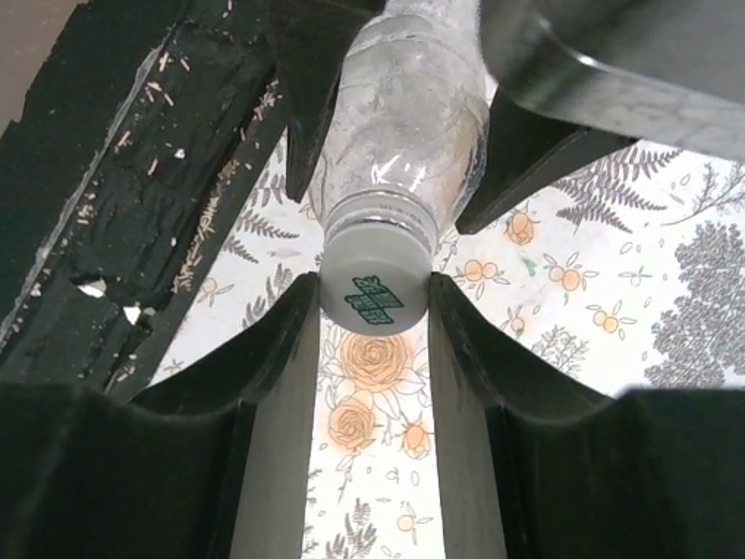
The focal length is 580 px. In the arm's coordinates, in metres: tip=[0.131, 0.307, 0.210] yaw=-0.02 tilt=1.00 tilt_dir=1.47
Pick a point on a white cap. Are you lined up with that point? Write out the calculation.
White cap: pixel (376, 269)
Where the gripper would land if lowered vertically: (376, 287)
Error right in the image ≈ -0.001 m
Error up in the image ≈ 0.005 m
Image right, in the arm's axes = (cos(yaw), sin(yaw)) = (cos(-0.02), sin(-0.02)) = (1.000, -0.020)
Image up, in the arm's axes = (-sin(yaw), cos(yaw)) = (0.020, 1.000)
Move = error right × image right + error up × image up = -0.001 × (1.000, -0.020) + 0.005 × (0.020, 1.000) = (-0.001, 0.005) m
Target = tip + move = (0.131, 0.307) + (-0.001, 0.005) = (0.130, 0.312) m
Distance to move = √((-0.001)² + 0.005²) = 0.005 m
Lined up (within 0.02 m)? 0.005 < 0.02, so yes
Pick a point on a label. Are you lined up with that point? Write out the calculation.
Label: pixel (373, 298)
Where the gripper would land if lowered vertically: (376, 287)
Error right in the image ≈ -0.001 m
Error up in the image ≈ -0.003 m
Image right, in the arm's axes = (cos(yaw), sin(yaw)) = (cos(-0.02), sin(-0.02)) = (1.000, -0.020)
Image up, in the arm's axes = (-sin(yaw), cos(yaw)) = (0.020, 1.000)
Move = error right × image right + error up × image up = -0.001 × (1.000, -0.020) + (-0.003) × (0.020, 1.000) = (-0.001, -0.003) m
Target = tip + move = (0.131, 0.307) + (-0.001, -0.003) = (0.130, 0.304) m
Distance to move = √((-0.001)² + (-0.003)²) = 0.003 m
Lined up (within 0.02 m)? 0.003 < 0.02, so yes
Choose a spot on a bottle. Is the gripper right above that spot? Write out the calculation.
Bottle: pixel (402, 162)
Where the gripper would land if lowered vertically: (376, 287)
Error right in the image ≈ 0.008 m
Error up in the image ≈ 0.036 m
Image right, in the arm's axes = (cos(yaw), sin(yaw)) = (cos(-0.02), sin(-0.02)) = (1.000, -0.020)
Image up, in the arm's axes = (-sin(yaw), cos(yaw)) = (0.020, 1.000)
Move = error right × image right + error up × image up = 0.008 × (1.000, -0.020) + 0.036 × (0.020, 1.000) = (0.009, 0.036) m
Target = tip + move = (0.131, 0.307) + (0.009, 0.036) = (0.140, 0.343) m
Distance to move = √(0.009² + 0.036²) = 0.037 m
Lined up (within 0.02 m)? 0.037 ≥ 0.02, so no
